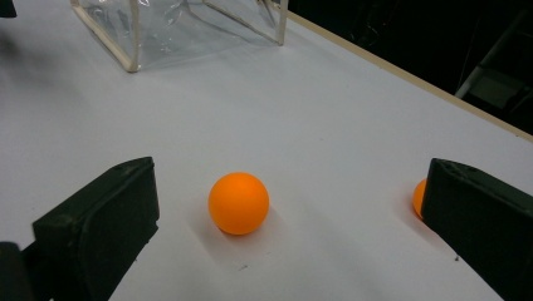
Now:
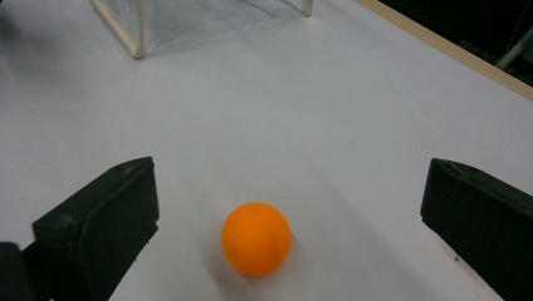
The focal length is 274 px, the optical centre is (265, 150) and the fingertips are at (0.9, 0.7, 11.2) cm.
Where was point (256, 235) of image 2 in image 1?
[239, 194]
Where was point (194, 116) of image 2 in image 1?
[183, 118]
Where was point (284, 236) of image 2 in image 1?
[264, 201]
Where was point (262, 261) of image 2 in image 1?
[243, 220]
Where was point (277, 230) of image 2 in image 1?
[258, 194]
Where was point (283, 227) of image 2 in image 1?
[264, 194]
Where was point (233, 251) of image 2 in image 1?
[218, 209]
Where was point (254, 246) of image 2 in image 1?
[237, 202]
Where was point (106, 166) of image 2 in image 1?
[106, 166]
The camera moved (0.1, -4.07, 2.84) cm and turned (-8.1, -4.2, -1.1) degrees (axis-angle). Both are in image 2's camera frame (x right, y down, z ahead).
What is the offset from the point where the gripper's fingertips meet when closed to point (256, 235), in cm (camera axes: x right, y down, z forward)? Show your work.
Same point in image 1: (239, 194)
Lens distortion: small
Without the rotation = (239, 194) rotated by (8.1, 4.2, 1.1) degrees = (259, 154)
Parallax in y = 154 − 235 = -81 px
Pixels from centre = 154 − 150 = 4 px
Depth = (focal length × move down − pixels from centre × move ahead) / parallax = (274 × (-4.07) − 4 × 2.84) / (-81) = (-1115.18 − 11.36) / (-81) = -1126.54 / (-81) = 13.9 cm
Right of the camera = (x − centre x) × depth / focal length = (256 − 265) × 13.9 / 274 = -0.5 cm
Down from the camera = (y − centre y) × depth / focal length = (235 − 150) × 13.9 / 274 = 4.3 cm
From the fingertips = (right, down, depth) − fingertips = (-0.5, 4.3, 13.9) − (0.9, 0.7, 11.2) = (-1.4, 3.6, 2.7) cm
Would the fingertips close on that exact spot? no
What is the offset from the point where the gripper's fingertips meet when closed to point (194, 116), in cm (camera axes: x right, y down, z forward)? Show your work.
Same point in image 1: (183, 118)
Lens distortion: small
Without the rotation = (183, 118) rotated by (8.1, 4.2, 1.1) degrees = (204, 77)
Parallax in y = 77 − 116 = -39 px
Pixels from centre = 77 − 150 = -73 px
Depth = (focal length × move down − pixels from centre × move ahead) / parallax = (274 × (-4.07) − (-73) × 2.84) / (-39) = (-1115.18 − (-207.32)) / (-39) = -907.86 / (-39) = 23.3 cm
Right of the camera = (x − centre x) × depth / focal length = (194 − 265) × 23.3 / 274 = -6.0 cm
Down from the camera = (y − centre y) × depth / focal length = (116 − 150) × 23.3 / 274 = -2.9 cm
From the fingertips = (right, down, depth) − fingertips = (-6.0, -2.9, 23.3) − (0.9, 0.7, 11.2) = (-6.9, -3.6, 12.1) cm
Would the fingertips close on that exact spot? no
